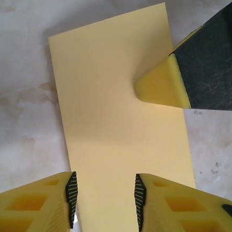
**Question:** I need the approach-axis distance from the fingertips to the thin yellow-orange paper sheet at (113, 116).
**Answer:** Roughly 7.8 cm.

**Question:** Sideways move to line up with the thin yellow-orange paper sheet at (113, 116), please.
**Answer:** Estimate: 0.6 cm to the right.

